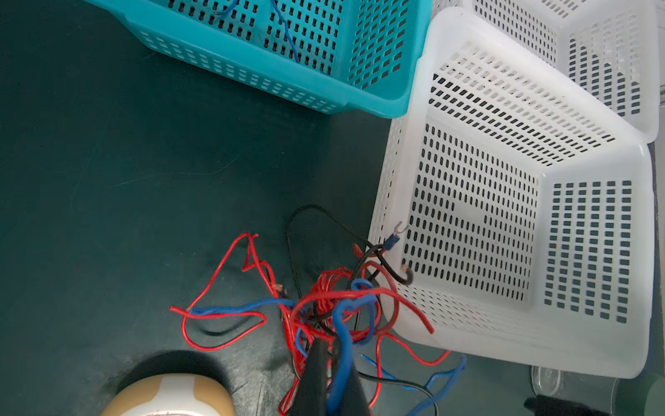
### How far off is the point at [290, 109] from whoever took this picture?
29.2 cm

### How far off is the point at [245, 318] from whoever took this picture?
25.9 cm

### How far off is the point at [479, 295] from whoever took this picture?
36.3 cm

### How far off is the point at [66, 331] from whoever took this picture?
21.0 cm

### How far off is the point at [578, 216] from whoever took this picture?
38.8 cm

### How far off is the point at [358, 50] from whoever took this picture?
30.0 cm

